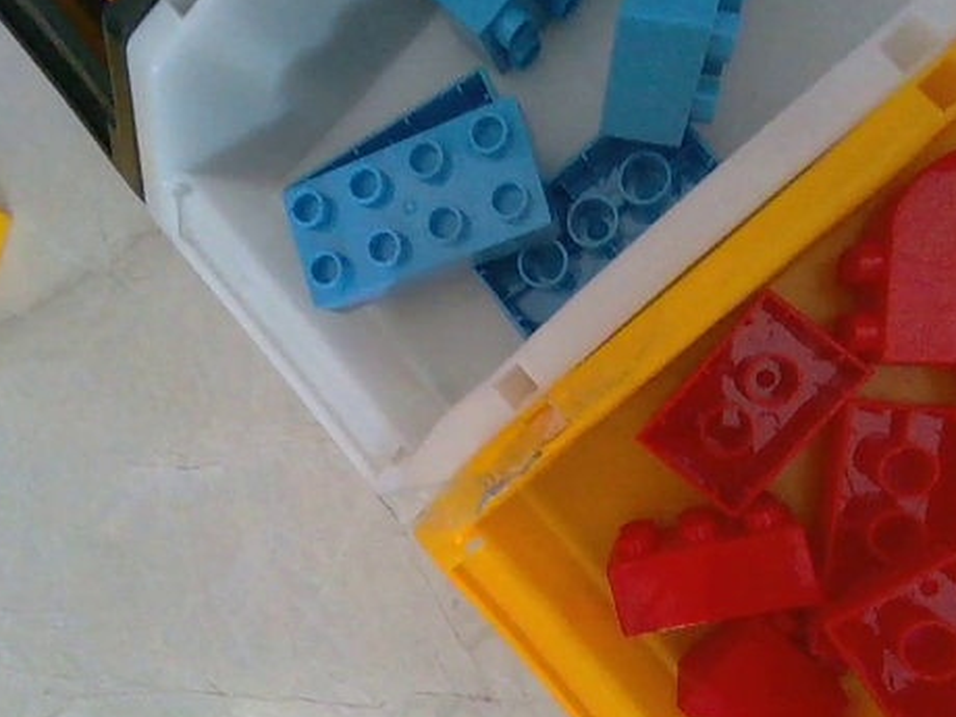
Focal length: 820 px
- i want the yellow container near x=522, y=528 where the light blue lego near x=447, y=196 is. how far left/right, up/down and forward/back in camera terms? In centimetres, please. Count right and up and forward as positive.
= [-2.1, +8.3, -2.3]
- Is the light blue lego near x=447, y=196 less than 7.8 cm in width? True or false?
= True
